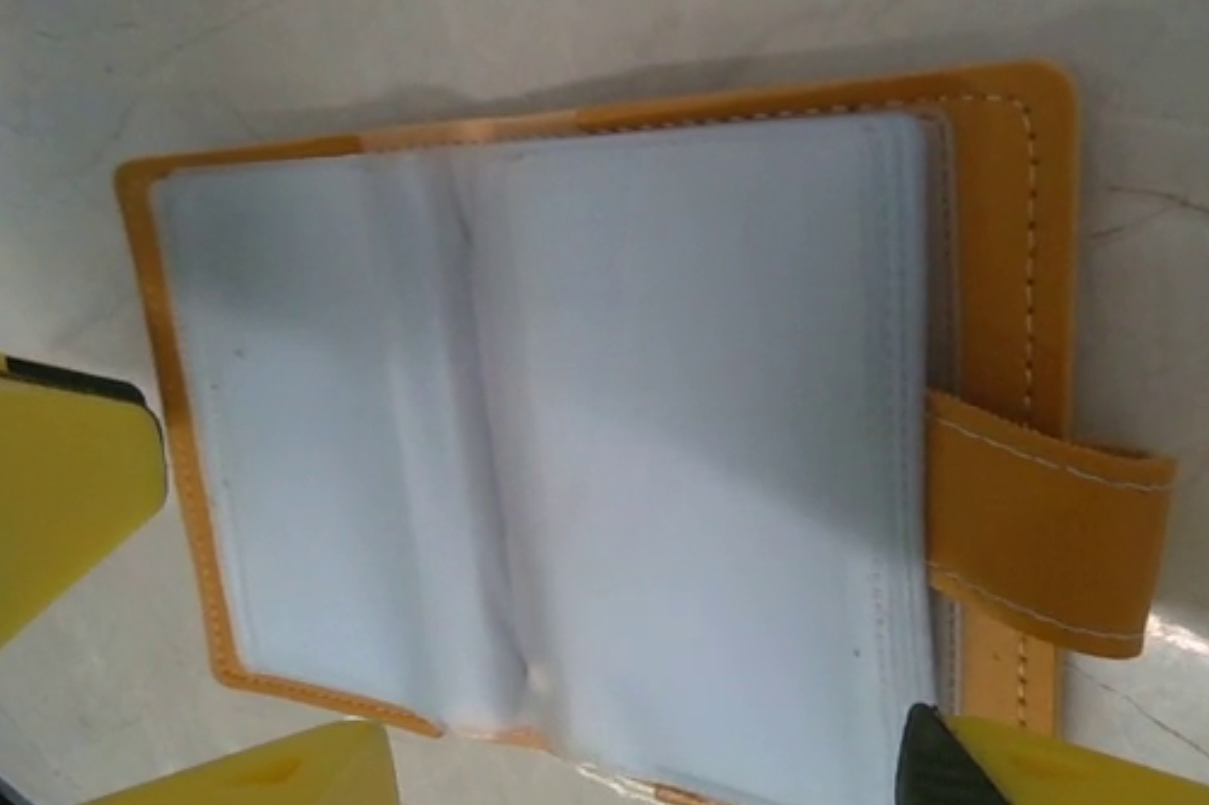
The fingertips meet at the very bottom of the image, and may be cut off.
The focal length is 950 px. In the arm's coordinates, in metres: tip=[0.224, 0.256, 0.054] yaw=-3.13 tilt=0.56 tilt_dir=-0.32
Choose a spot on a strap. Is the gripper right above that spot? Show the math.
Strap: pixel (1036, 537)
Where the gripper would land: (782, 622)
Gap right in the picture: about 0.029 m
Gap up in the picture: about 0.020 m
Picture right, in the arm's axes = (cos(yaw), sin(yaw)) = (cos(-3.13), sin(-3.13)) = (-1.000, -0.012)
Picture up, in the arm's axes = (-sin(yaw), cos(yaw)) = (0.012, -1.000)
Move = gap right * picture right + gap up * picture up = 0.029 * (-1.000, -0.012) + 0.020 * (0.012, -1.000) = (-0.029, -0.020) m
Goal = tip + move = (0.224, 0.256) + (-0.029, -0.020) = (0.195, 0.236) m
Distance to move = sqrt((-0.029)^2 + (-0.020)^2) = 0.035 m
Lined up (within 0.02 m)? 0.035 >= 0.02, so no
